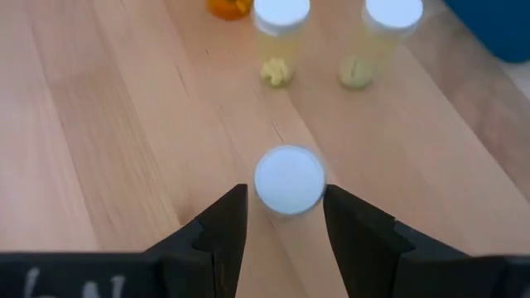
Estimate the camera's range to the lone pale bottle. Give it in inches. A rough figure will do.
4

